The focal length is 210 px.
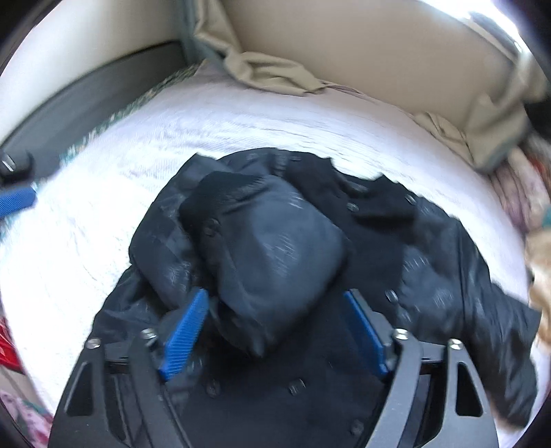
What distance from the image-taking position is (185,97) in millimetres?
581

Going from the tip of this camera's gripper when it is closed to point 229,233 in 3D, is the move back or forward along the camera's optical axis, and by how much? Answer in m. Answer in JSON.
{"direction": "forward", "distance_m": 0.045}

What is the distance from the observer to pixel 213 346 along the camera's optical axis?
0.180 m

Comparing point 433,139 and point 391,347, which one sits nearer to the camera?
point 391,347

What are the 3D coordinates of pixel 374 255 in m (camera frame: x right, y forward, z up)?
(0.133, 0.252, -0.026)

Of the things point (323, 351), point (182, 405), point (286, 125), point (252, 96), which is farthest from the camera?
point (252, 96)

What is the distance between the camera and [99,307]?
204 millimetres

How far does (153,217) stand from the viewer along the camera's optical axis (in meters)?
0.222

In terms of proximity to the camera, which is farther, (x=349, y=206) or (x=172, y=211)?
(x=349, y=206)

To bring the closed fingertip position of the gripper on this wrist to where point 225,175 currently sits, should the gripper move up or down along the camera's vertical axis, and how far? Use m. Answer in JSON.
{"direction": "up", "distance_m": 0.100}

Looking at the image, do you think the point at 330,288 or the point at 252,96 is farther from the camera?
the point at 252,96

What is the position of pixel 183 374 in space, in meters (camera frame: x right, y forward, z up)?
(-0.084, 0.157, -0.130)

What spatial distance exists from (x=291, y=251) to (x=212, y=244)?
0.220 ft

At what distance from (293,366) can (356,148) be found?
42.2 cm

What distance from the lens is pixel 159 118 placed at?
50.3 cm

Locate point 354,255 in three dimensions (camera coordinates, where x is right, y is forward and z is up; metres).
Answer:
(0.103, 0.252, -0.024)

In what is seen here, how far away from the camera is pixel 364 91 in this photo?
615 mm

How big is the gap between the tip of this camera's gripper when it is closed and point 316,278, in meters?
0.056

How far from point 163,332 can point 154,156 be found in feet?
1.442

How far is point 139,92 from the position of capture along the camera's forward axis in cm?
61.4

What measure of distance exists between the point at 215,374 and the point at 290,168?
283mm

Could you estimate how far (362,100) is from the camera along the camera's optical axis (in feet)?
1.914

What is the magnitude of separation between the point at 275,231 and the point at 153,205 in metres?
0.162

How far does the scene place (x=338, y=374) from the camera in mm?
170

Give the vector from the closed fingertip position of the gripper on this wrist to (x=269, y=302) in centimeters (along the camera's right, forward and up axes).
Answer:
(-0.3, 2.1, -1.2)

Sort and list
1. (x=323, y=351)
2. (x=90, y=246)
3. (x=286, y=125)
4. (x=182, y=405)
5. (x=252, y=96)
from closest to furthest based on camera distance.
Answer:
(x=182, y=405) → (x=323, y=351) → (x=90, y=246) → (x=286, y=125) → (x=252, y=96)

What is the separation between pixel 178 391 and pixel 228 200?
189 millimetres
